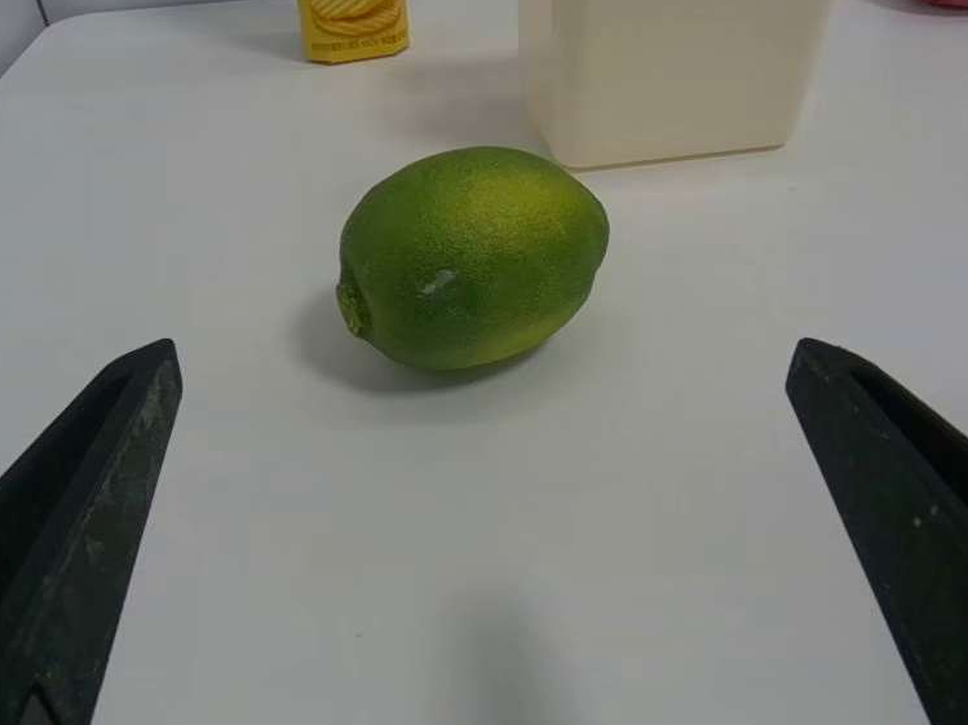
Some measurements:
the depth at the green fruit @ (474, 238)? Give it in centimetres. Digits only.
24.6
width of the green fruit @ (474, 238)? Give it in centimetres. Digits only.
8.2
